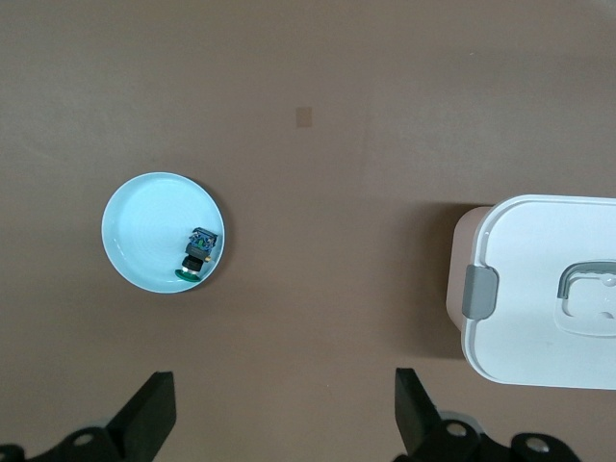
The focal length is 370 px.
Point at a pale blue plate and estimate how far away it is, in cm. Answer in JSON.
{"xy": [150, 217], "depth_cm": 57.4}
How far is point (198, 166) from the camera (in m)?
0.566
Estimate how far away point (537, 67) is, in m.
0.553
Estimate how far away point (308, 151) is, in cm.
56.6
